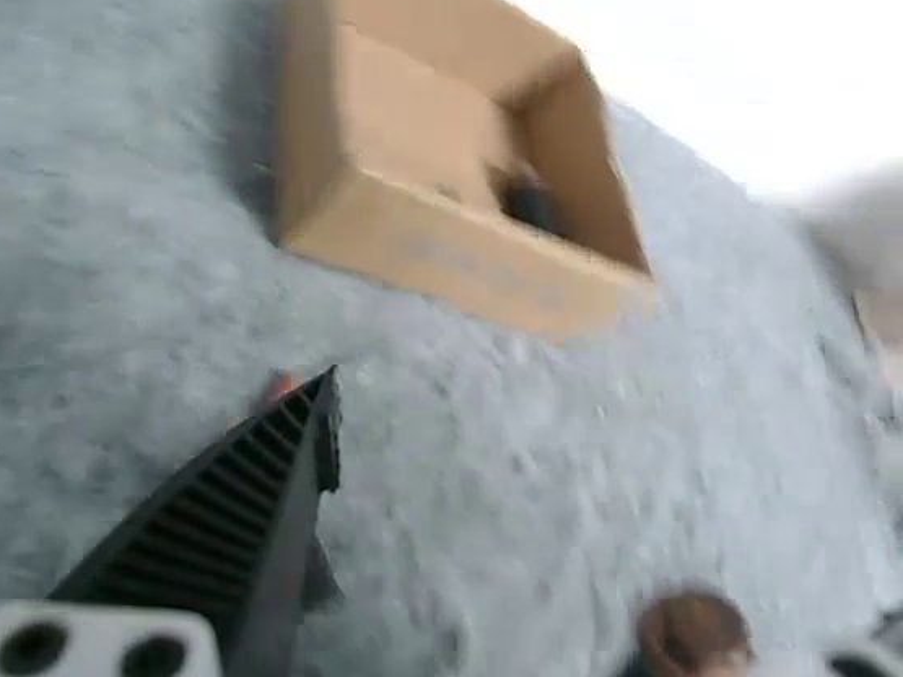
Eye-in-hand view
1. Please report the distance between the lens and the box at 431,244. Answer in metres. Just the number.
0.263
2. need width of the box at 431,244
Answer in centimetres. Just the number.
16.2
